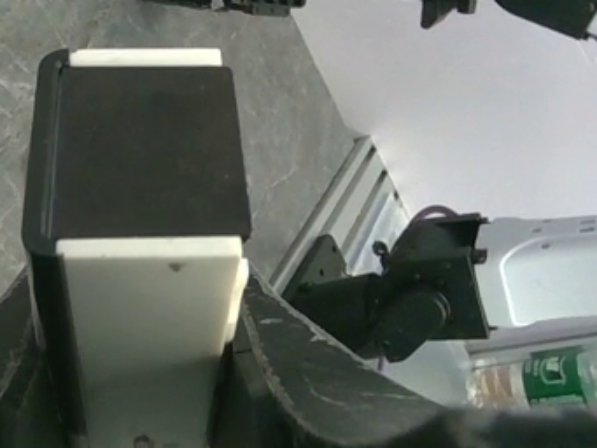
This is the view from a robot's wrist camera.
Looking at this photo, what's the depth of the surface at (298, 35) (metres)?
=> 0.769 metres
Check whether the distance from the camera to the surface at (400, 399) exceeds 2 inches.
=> yes
